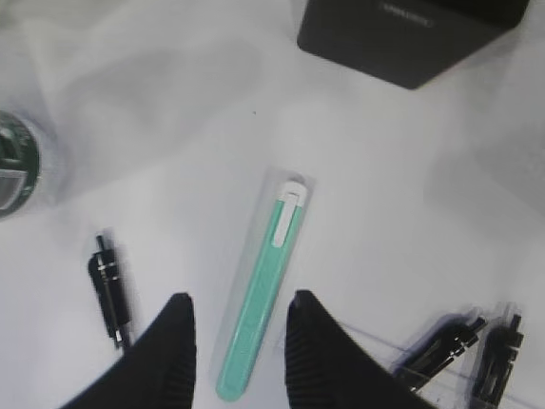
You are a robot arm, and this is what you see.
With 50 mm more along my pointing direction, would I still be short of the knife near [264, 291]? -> yes
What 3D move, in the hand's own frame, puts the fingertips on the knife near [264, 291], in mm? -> right: 17 / down: 75 / forward: 115
